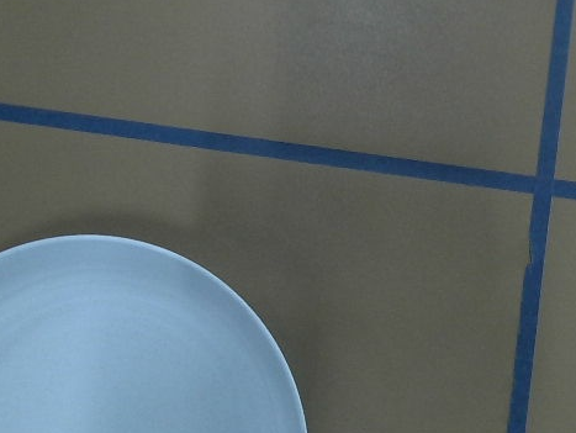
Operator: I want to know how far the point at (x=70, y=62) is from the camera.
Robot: It's 33.3 centimeters away.
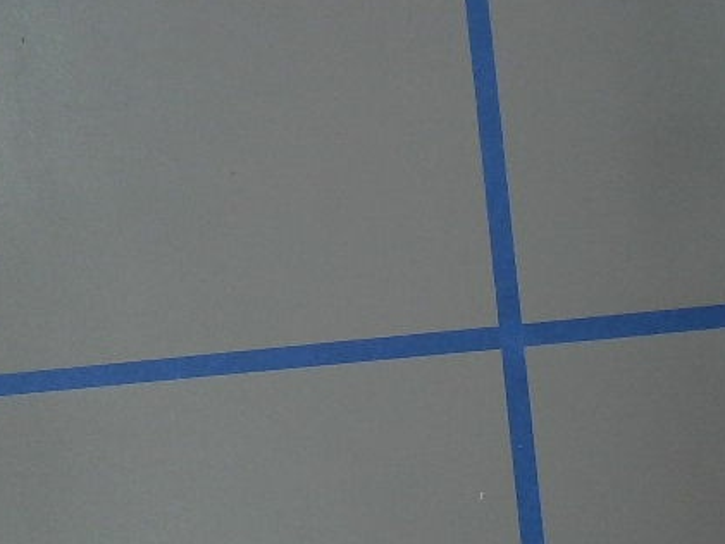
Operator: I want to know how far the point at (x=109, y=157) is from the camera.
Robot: It's 37.9 centimeters away.
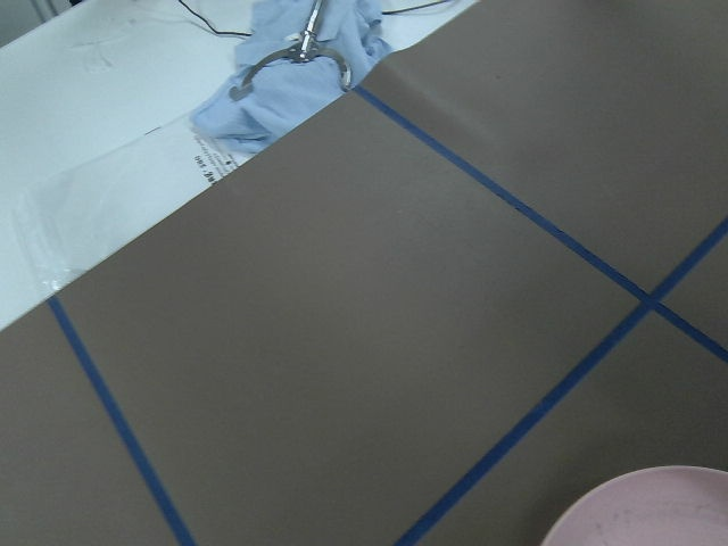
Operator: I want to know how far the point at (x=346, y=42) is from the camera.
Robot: It's 60.3 centimeters away.
